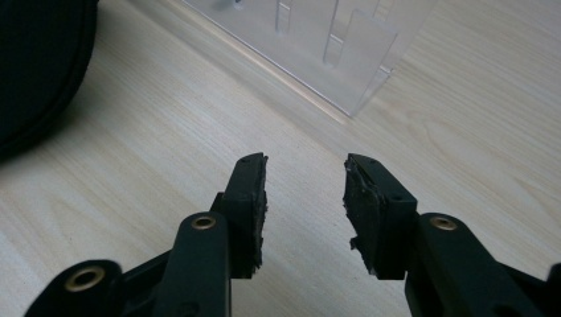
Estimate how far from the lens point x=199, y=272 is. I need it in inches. Its depth is about 2 in.
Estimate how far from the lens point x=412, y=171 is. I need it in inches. Its depth is about 7 in.
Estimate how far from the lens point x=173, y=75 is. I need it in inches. Its depth is about 8 in.
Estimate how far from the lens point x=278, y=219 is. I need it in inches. Its depth is about 6 in.
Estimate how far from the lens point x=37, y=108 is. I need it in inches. Its depth is about 6 in.
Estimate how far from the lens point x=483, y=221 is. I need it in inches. Its depth is about 7 in.
